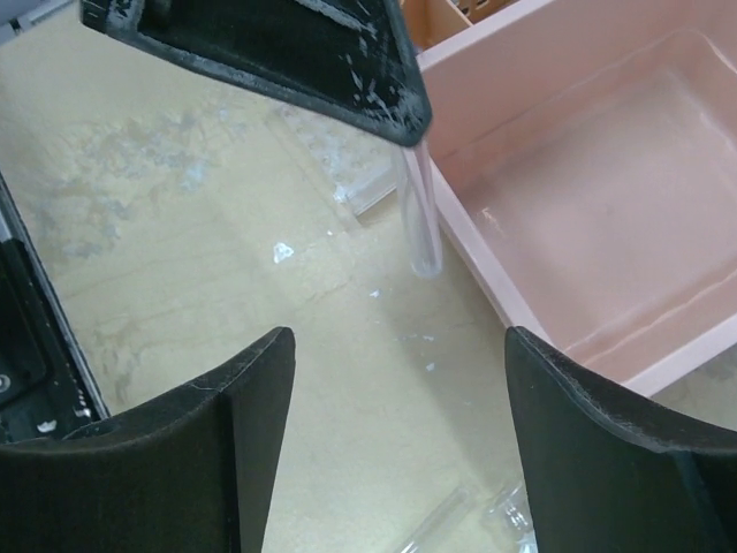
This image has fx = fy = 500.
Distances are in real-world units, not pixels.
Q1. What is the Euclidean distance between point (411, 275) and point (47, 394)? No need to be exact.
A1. ~0.30 m

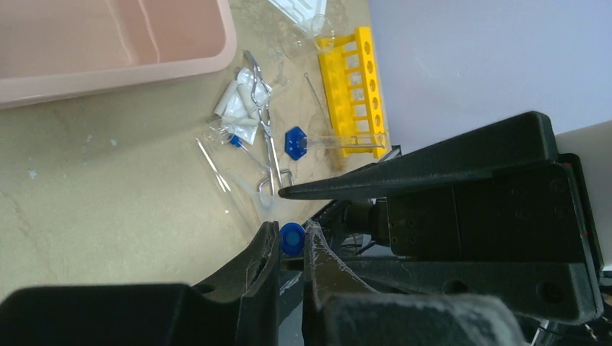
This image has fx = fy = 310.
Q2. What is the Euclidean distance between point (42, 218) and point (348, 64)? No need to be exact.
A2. ~0.55 m

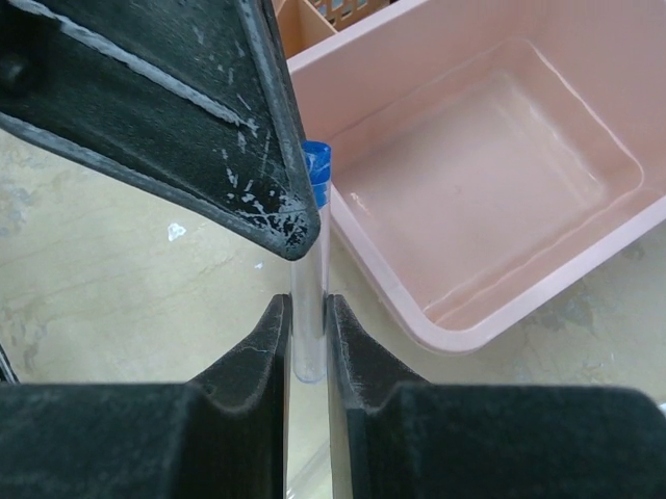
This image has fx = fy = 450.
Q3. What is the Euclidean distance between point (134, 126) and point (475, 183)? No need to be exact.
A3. ~0.38 m

